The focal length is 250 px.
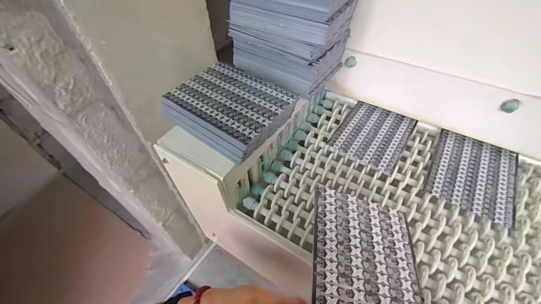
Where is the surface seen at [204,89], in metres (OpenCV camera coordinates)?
(-0.118, -0.112, 0.450)

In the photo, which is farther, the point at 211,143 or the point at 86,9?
the point at 86,9

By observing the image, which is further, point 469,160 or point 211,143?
point 469,160

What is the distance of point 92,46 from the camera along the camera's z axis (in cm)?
50.4

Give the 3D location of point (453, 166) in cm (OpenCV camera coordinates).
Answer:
(36.6, 2.8, 49.9)

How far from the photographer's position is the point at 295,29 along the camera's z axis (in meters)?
0.423

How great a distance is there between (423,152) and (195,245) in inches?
44.53

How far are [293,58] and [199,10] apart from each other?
40.0 cm

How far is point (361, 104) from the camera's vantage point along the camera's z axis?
63.3 centimetres

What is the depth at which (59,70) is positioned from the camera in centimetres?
49.0

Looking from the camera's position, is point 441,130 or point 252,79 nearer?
point 252,79

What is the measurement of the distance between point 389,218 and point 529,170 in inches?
15.62

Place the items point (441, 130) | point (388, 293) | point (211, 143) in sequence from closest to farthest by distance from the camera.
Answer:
point (388, 293) → point (211, 143) → point (441, 130)

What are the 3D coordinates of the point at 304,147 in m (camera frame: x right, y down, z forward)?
(0.077, -0.011, 0.573)

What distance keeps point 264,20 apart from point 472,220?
1.666 ft

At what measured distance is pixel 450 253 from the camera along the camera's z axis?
408 millimetres

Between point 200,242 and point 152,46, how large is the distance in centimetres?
99.5

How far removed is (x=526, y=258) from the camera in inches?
15.59

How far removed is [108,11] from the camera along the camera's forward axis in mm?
506

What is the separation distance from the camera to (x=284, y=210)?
45.9 centimetres

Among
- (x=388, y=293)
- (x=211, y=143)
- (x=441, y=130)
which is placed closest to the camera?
(x=388, y=293)

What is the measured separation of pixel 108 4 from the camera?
0.502 meters

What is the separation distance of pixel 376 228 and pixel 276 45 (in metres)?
0.356
